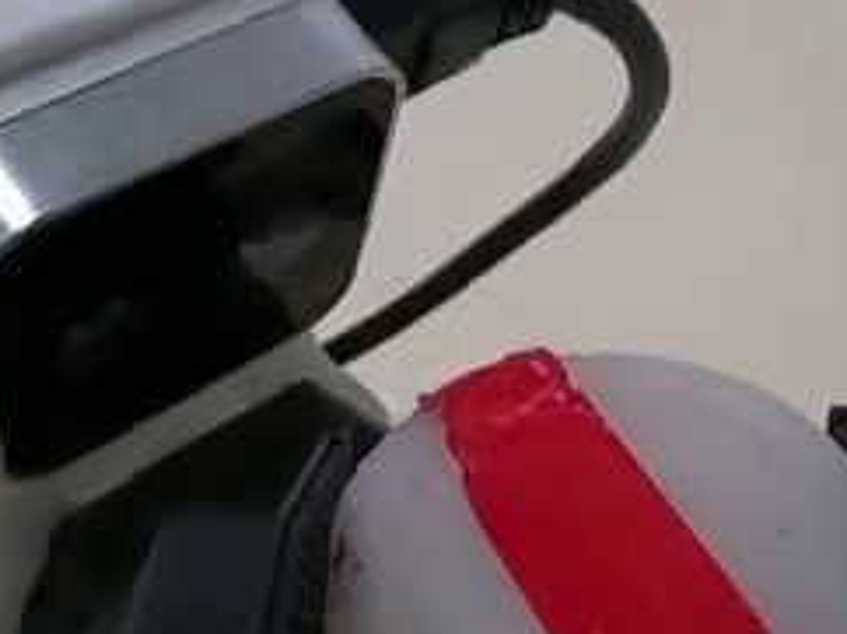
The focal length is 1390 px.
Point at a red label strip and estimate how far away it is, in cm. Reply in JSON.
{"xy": [652, 628], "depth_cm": 8.1}
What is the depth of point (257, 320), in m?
0.15
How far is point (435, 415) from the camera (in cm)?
9.9
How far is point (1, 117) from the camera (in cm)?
11.7
